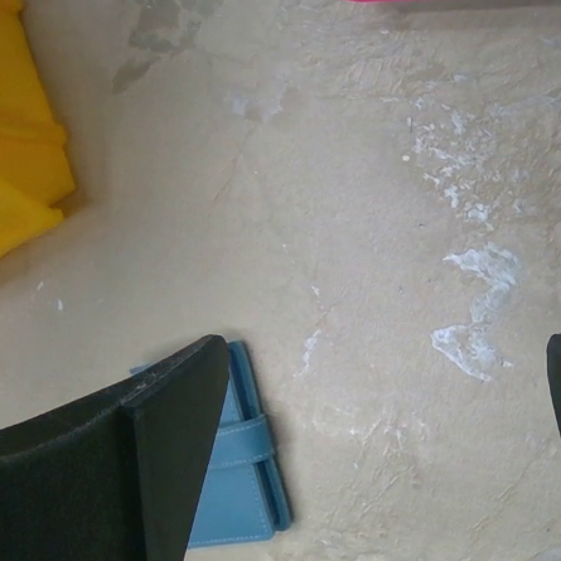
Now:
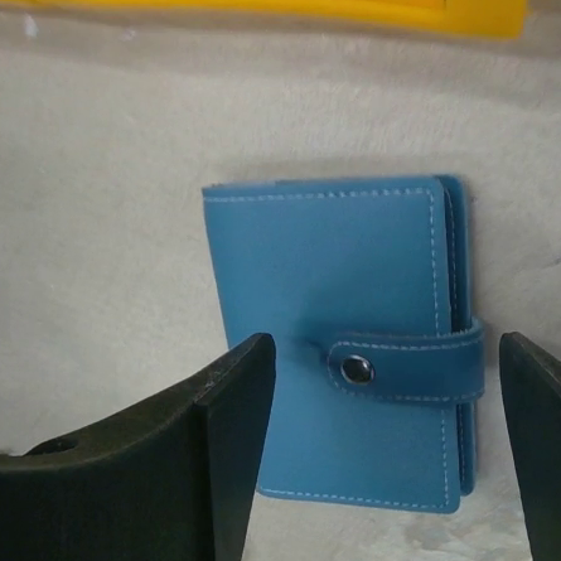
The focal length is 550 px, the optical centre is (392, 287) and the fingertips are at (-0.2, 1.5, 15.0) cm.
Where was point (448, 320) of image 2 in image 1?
[241, 414]
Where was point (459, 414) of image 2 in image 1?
[261, 469]
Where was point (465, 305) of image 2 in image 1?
[255, 406]
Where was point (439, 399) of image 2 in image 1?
[246, 460]
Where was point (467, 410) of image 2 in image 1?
[271, 469]
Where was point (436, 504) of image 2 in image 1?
[261, 534]
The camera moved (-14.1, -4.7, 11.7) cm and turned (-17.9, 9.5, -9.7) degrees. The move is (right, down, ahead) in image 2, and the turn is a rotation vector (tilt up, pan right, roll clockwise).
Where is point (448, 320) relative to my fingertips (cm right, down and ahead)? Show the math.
Match in image 1: (241, 414)
Lens distortion: small
Without the rotation = (241, 414) rotated by (17.9, -9.5, 9.7) degrees = (135, 206)
Disparity in x = 135 − 448 = -313 px
Pixels from centre = 135 − 392 = -257 px
Depth = (focal length × move right − pixels from centre × move ahead) / disparity = (550 × (-14.1) − (-257) × 11.7) / (-313) = (-7755 − (-3006.9)) / (-313) = -4748.1 / (-313) = 15.2 cm
Right of the camera = (x − centre x) × depth / focal length = (448 − 392) × 15.2 / 550 = 1.5 cm
Down from the camera = (y − centre y) × depth / focal length = (320 − 287) × 15.2 / 550 = 0.9 cm
From the fingertips = (right, down, depth) − fingertips = (1.5, 0.9, 15.2) − (-0.2, 1.5, 15.0) = (1.7, -0.6, 0.2) cm
If I closed now, would that point be between the fingertips? maybe
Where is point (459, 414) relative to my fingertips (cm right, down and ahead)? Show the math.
Match in image 1: (261, 469)
Lens distortion: small
Without the rotation = (261, 469) rotated by (17.9, -9.5, 9.7) degrees = (153, 264)
Disparity in x = 153 − 459 = -306 px
Pixels from centre = 153 − 392 = -239 px
Depth = (focal length × move right − pixels from centre × move ahead) / disparity = (550 × (-14.1) − (-239) × 11.7) / (-306) = (-7755 − (-2796.3)) / (-306) = -4958.7 / (-306) = 16.2 cm
Right of the camera = (x − centre x) × depth / focal length = (459 − 392) × 16.2 / 550 = 2.0 cm
Down from the camera = (y − centre y) × depth / focal length = (414 − 287) × 16.2 / 550 = 3.7 cm
From the fingertips = (right, down, depth) − fingertips = (2.0, 3.7, 16.2) − (-0.2, 1.5, 15.0) = (2.2, 2.2, 1.2) cm
If I closed now, would that point be between the fingertips? no
